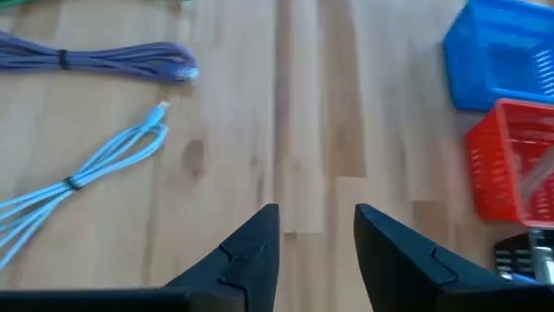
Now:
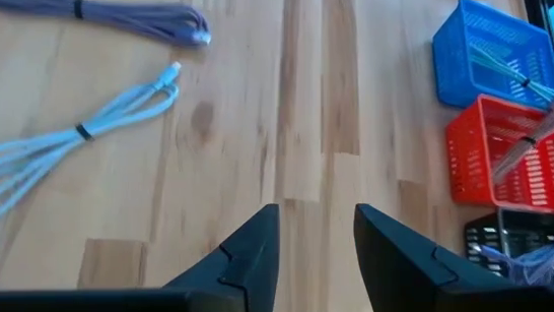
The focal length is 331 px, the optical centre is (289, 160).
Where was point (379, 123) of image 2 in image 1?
[387, 139]
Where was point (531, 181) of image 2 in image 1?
out of view
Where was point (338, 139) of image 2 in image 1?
[341, 162]
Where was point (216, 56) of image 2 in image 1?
[204, 90]
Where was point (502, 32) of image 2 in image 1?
[525, 21]
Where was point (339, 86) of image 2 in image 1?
[339, 105]
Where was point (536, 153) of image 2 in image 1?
out of view
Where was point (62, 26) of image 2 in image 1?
[50, 80]
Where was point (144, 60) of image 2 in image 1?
[132, 103]
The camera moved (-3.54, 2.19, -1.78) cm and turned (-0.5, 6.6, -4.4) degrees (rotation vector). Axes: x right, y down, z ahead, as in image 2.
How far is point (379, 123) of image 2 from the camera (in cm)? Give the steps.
Same point in image 1: (387, 139)
Lens distortion: small
Corrected for the turn = (387, 139) rotated by (0.5, -6.6, 4.4) degrees = (348, 143)
Parallax in x = 348 − 379 = -31 px
Pixels from centre = 348 − 289 = 59 px
Depth = (focal length × move right − pixels from centre × move ahead) ÷ parallax = (331 × (-3.54) − 59 × (-1.78)) ÷ (-31) = (-1171.74 − (-105.02)) ÷ (-31) = -1066.72 ÷ (-31) = 34.4 cm
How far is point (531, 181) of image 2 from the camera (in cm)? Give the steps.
Same point in image 1: out of view, so can't triangulate
Depth ≈ 39.6 cm
